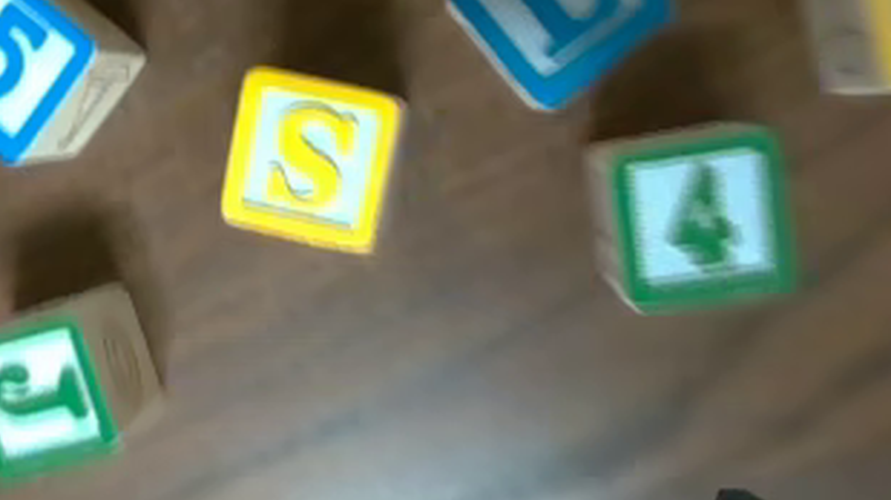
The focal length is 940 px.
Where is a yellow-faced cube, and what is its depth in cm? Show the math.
Location: (317, 127)
Endpoints: (293, 241), (327, 81)
Size in pixels = sqrt((327 - 293)^2 + (241 - 81)^2) = 164 px
Real size ≈ 3.1 cm
Distance from the camera = focal length * real size / size in pixels = 940 * 3.1 / 164 = 17.8 cm
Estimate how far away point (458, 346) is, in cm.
21.1
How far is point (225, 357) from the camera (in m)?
0.218
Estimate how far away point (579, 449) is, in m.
0.211
